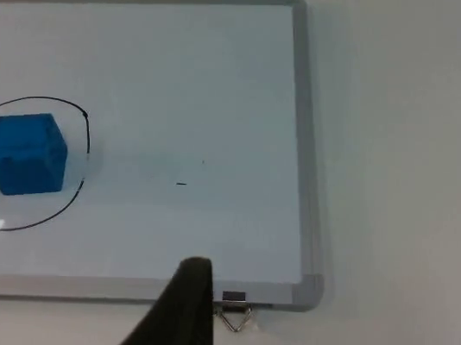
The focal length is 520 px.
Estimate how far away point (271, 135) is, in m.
0.497
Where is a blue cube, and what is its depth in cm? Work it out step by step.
Pixel: (25, 153)
Opposite edges: (22, 116), (27, 193)
Size in the image = √((27 - 22)² + (193 - 116)²) = 77 px
Actual size ≈ 6.7 cm
Depth = focal length × actual size / size in the image = 520 × 6.7 / 77 = 45.2 cm
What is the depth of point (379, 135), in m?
0.499
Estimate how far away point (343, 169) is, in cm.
47.4
